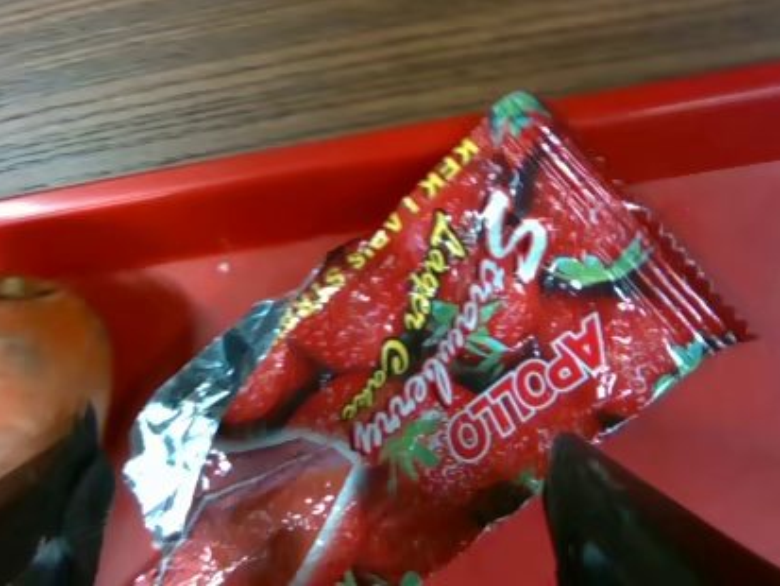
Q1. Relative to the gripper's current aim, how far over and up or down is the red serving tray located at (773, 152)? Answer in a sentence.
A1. Aiming the tool tip at the red serving tray located at (773, 152) without moving forward requires 3 inches to the right and 2 inches up.

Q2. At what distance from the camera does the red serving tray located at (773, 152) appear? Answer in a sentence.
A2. The scene depth at the red serving tray located at (773, 152) is 4 inches.

